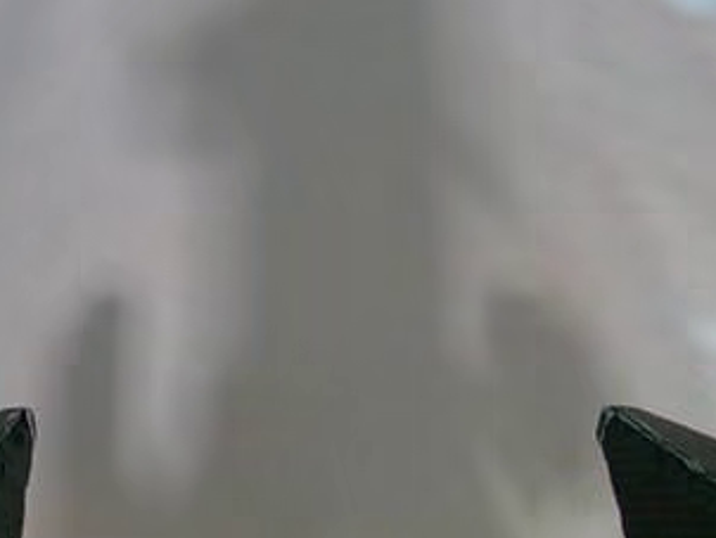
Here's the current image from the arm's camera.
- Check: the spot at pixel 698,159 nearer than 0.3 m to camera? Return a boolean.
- true
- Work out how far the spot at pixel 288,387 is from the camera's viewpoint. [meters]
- around 0.208 m
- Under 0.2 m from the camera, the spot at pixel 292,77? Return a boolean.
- false
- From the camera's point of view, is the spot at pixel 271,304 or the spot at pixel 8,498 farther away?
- the spot at pixel 271,304
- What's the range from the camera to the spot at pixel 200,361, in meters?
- around 0.209 m
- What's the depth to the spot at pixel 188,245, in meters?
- around 0.218 m
